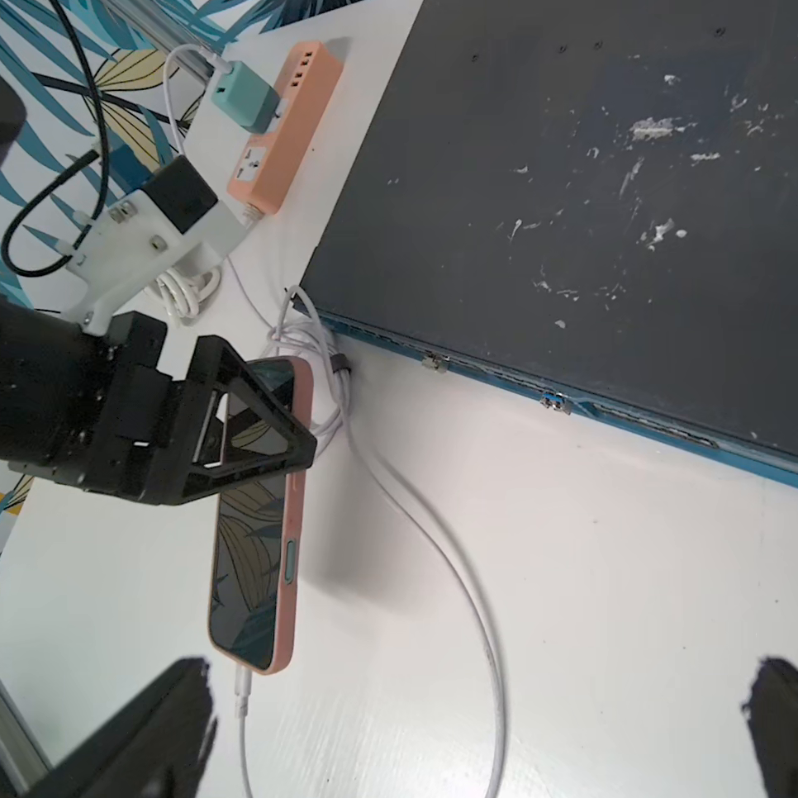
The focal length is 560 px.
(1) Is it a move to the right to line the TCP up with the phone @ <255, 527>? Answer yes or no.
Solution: No.
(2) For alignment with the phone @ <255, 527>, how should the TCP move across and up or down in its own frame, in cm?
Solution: Move 11.6 centimeters to the left and 10.8 centimeters down.
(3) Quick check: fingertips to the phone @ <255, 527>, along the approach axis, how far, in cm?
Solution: Around 16.0 centimeters to go.
